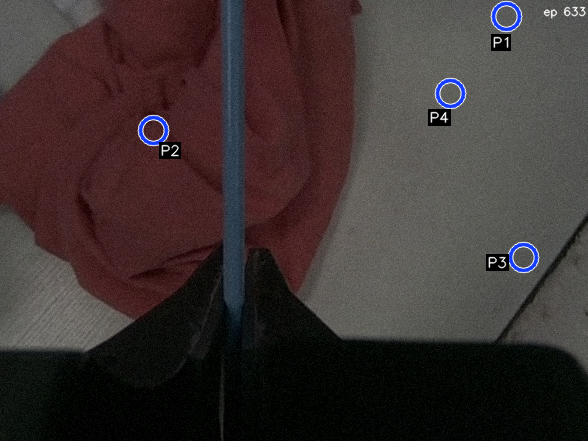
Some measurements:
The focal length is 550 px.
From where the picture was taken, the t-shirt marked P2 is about 32.1 centimetres away.
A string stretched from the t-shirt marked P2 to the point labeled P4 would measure 22.8 centimetres.
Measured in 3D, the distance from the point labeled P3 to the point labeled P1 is 19.1 centimetres.
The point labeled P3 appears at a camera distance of 39.9 centimetres.
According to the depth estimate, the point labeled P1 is 43.7 centimetres from the camera.
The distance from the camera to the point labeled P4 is 42.1 centimetres.
